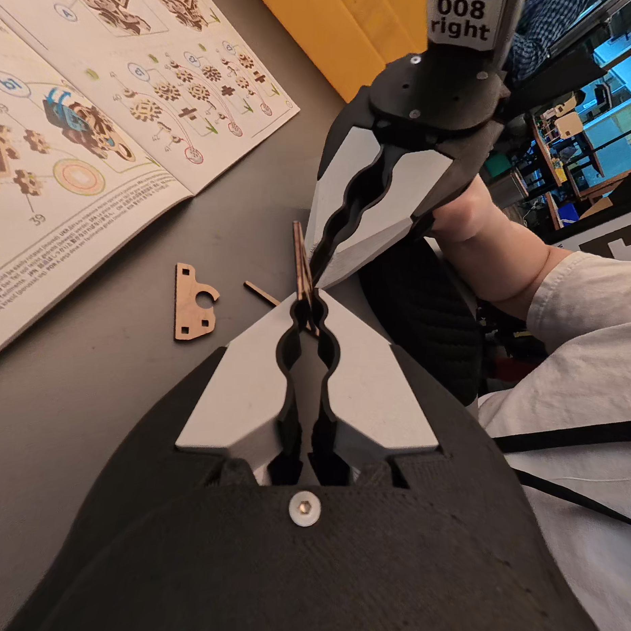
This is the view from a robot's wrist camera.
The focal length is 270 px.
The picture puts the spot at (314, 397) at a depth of 16 cm.
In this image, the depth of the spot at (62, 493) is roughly 9 cm.
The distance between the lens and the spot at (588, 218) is 57 cm.
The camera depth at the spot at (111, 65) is 14 cm.
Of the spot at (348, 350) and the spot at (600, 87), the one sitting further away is the spot at (600, 87).
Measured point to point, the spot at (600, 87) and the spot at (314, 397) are 598 cm apart.
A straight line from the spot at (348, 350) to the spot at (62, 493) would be 11 cm long.
